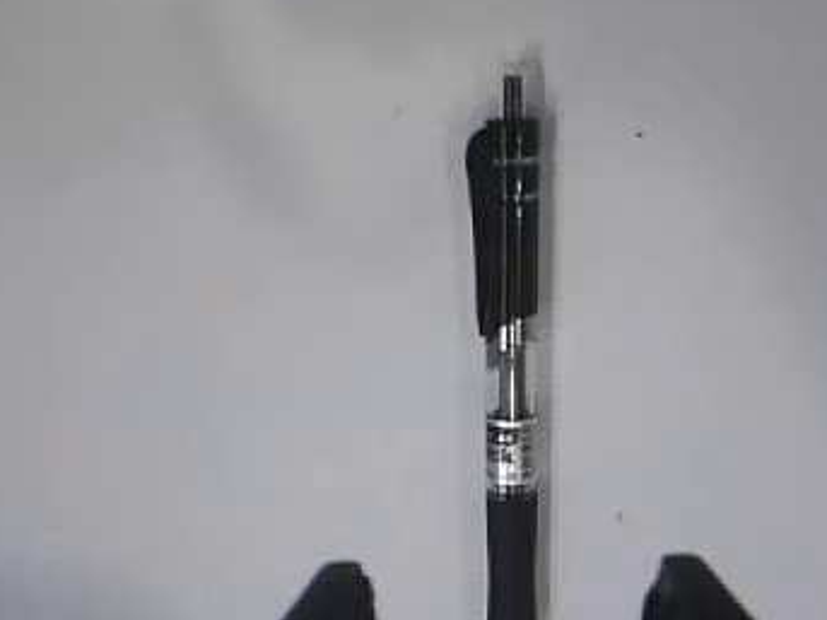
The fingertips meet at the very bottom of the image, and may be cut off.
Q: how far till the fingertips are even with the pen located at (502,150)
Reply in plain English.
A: Close to 14.0 cm.
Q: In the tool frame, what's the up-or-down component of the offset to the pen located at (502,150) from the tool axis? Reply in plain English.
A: Should be 0.9 cm up.
